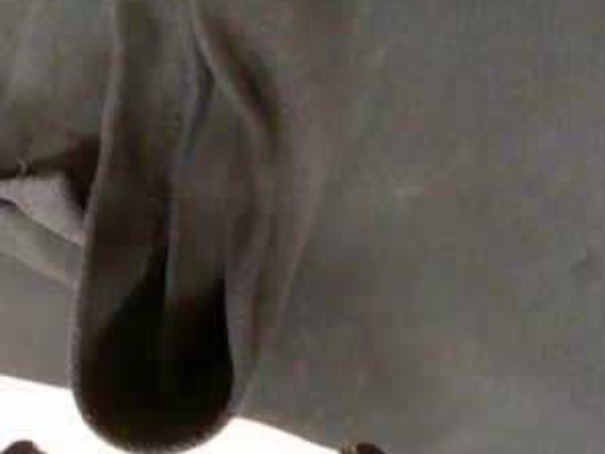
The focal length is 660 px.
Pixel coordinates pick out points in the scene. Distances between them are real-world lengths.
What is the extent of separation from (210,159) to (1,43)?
5.0 centimetres

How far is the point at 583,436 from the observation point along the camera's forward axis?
18.6cm

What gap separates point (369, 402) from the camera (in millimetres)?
179

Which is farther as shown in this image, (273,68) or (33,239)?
(33,239)

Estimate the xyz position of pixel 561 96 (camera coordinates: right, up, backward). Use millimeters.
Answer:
(50, 26, -142)

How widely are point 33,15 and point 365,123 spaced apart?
7.2cm

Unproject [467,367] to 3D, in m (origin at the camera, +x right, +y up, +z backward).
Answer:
(0.040, -0.035, -0.174)

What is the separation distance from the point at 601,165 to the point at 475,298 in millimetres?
39

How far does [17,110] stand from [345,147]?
70 mm

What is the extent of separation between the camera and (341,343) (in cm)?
17.0

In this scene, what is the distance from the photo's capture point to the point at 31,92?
13.2 centimetres

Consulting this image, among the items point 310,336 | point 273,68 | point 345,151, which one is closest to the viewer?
point 273,68

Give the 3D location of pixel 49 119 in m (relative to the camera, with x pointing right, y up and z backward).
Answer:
(-0.053, 0.023, -0.134)

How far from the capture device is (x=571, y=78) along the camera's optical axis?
14.0 centimetres

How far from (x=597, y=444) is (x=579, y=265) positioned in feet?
0.194

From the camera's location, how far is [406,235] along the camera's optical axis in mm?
157

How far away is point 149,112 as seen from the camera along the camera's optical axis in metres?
0.130

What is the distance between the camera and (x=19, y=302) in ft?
0.567

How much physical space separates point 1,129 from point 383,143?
8.2 centimetres

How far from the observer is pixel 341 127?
0.142 m

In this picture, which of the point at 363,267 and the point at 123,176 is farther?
the point at 363,267

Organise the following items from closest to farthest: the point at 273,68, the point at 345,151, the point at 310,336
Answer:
the point at 273,68 < the point at 345,151 < the point at 310,336
